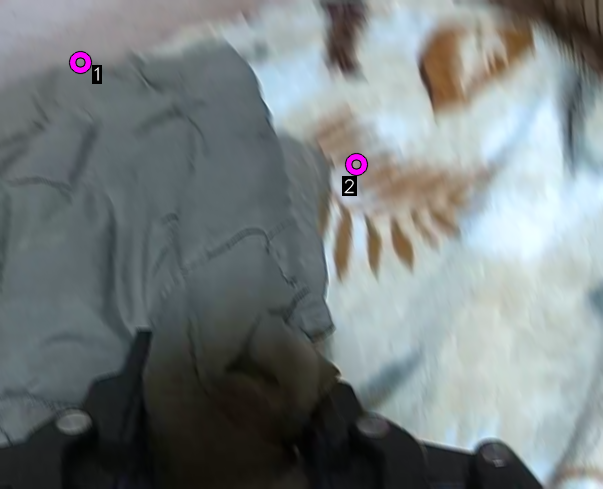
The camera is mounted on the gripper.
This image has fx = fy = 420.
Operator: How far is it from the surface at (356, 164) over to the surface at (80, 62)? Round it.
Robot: 45 centimeters.
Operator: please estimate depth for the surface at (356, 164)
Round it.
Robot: 28 centimeters.
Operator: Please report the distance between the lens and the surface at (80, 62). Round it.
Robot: 49 centimeters.
